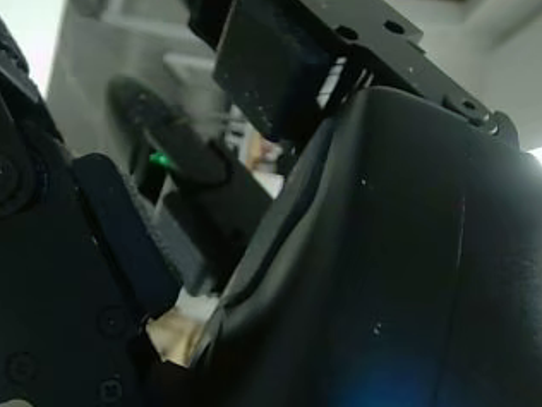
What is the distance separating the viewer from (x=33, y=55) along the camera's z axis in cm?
50.6

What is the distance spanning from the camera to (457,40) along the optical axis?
3872 mm

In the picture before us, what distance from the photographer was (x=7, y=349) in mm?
65

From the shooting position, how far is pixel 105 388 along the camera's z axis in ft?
0.22

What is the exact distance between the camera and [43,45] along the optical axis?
519mm

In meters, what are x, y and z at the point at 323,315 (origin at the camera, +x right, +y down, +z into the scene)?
(0.006, 0.012, 0.059)

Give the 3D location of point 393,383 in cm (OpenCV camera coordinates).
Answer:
(1.3, 1.9, 5.7)

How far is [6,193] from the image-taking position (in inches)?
2.60

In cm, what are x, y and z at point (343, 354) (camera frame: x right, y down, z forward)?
(0.8, 1.6, 5.7)

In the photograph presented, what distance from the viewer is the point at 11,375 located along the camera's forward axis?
0.07m

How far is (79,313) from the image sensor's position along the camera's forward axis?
0.220 ft

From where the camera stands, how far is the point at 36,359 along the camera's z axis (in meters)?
0.07
